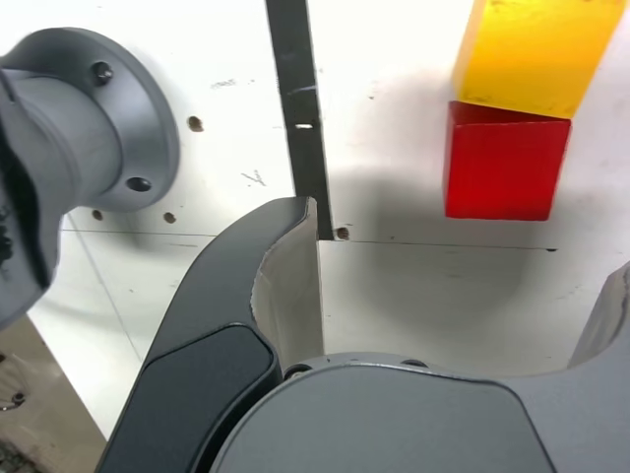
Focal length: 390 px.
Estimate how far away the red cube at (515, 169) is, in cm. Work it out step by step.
Real span ≈ 4.2 cm
Opposite edges: (445, 158), (558, 176)
Span in the image = √((558 - 445)² + (176 - 158)²) = 114 px
Depth = focal length · real span / span in the image = 390 · 4.2 / 114 = 14.4 cm
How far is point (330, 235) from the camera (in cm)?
22.9
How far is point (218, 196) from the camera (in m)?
0.234
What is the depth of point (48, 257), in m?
0.177
